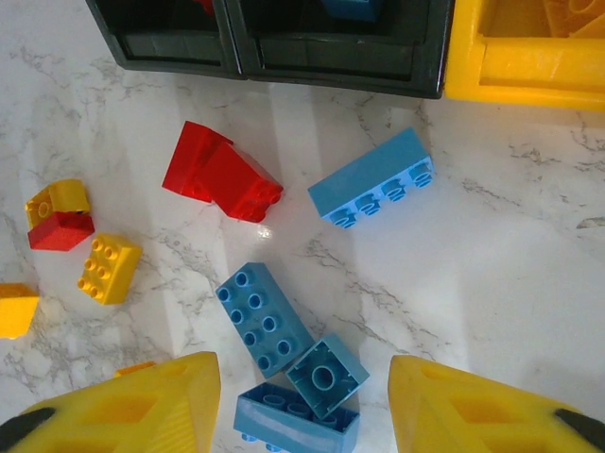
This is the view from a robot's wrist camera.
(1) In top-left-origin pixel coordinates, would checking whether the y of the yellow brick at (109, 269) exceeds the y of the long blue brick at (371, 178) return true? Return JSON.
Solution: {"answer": "yes"}
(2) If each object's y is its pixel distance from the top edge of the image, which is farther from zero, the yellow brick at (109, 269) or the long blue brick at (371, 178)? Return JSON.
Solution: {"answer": "the yellow brick"}
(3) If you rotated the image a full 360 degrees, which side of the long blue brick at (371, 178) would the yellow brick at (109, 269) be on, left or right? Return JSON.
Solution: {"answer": "left"}
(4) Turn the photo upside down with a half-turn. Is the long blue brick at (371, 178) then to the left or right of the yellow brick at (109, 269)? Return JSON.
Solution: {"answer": "left"}
